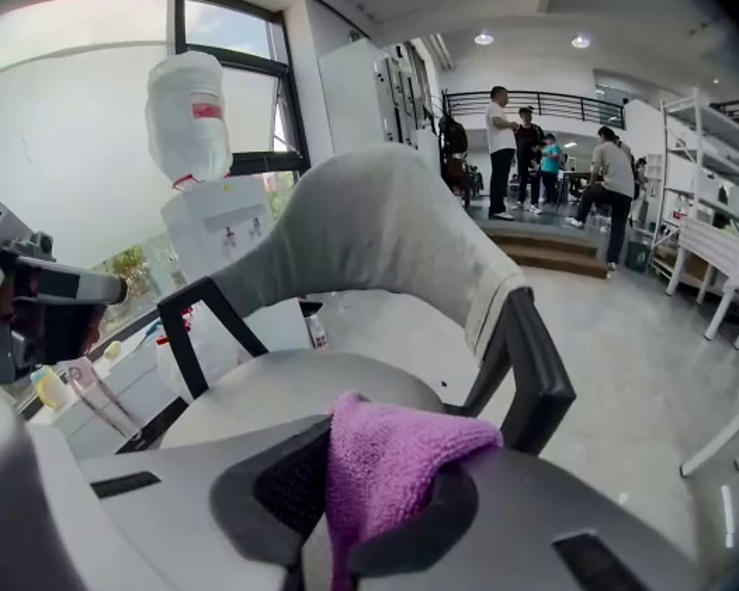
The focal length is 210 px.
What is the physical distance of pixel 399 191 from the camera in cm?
32.7

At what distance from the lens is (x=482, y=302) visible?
0.696 feet

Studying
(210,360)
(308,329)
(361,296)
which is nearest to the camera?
(210,360)

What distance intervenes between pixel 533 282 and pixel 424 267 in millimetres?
1710

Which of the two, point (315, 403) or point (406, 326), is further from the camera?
point (406, 326)

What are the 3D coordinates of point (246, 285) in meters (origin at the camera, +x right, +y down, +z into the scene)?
(-0.254, -0.024, 0.400)

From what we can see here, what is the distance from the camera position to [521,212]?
2.718 m

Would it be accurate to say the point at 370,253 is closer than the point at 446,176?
Yes

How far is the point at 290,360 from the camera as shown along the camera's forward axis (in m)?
0.403

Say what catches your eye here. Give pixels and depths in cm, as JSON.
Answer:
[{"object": "seat", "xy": [315, 376], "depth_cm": 35.1}]

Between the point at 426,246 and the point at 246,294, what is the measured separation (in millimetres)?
360

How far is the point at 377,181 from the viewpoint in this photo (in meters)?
0.347

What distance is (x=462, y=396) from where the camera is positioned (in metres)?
0.746

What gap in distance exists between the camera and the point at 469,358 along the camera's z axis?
0.915m

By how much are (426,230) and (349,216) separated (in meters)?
0.159

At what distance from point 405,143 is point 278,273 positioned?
5.627ft

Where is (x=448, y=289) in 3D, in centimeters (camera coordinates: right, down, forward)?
(11.0, -0.8, 28.7)

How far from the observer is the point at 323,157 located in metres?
1.529
